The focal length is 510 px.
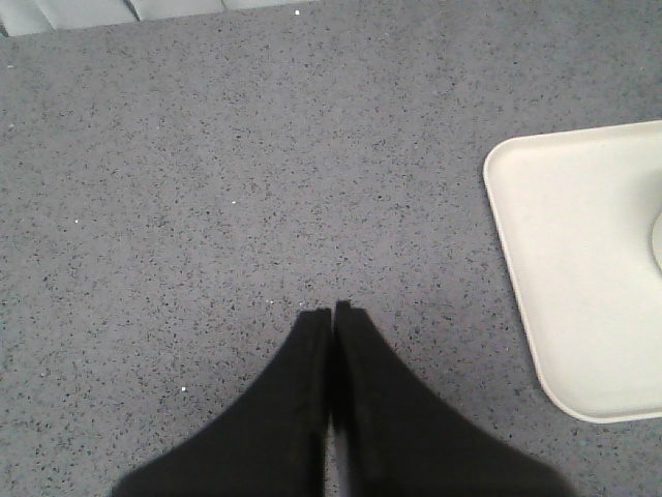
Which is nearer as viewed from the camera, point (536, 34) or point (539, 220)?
point (539, 220)

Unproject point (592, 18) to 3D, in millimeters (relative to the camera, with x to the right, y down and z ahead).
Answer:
(251, -199, 492)

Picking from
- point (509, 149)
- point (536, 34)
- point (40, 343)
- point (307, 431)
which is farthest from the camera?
point (536, 34)

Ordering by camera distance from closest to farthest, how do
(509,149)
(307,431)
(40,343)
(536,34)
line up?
(307,431) < (40,343) < (509,149) < (536,34)

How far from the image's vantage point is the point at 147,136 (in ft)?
1.524

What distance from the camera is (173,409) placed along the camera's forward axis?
0.356 meters

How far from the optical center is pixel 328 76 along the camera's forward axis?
482 millimetres

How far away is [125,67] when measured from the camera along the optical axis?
50.3 cm

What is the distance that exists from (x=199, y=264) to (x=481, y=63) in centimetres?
31.4

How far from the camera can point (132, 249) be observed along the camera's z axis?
1.359 feet

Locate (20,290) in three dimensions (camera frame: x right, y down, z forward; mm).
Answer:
(-246, 51, 404)

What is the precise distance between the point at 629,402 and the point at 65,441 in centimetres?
38.1

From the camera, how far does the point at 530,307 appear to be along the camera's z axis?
36.9 centimetres

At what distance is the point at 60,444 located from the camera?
35.1cm

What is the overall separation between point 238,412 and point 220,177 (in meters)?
0.379

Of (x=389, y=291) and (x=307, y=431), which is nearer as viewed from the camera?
(x=307, y=431)

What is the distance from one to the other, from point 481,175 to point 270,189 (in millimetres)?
177

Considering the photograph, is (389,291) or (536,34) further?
(536,34)

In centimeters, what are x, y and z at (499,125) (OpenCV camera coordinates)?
(14.6, -8.7, 44.4)

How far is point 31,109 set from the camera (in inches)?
19.20

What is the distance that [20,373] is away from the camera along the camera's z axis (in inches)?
14.76

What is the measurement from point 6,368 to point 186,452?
1.279ft

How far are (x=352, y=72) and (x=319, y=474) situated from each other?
44.5 cm
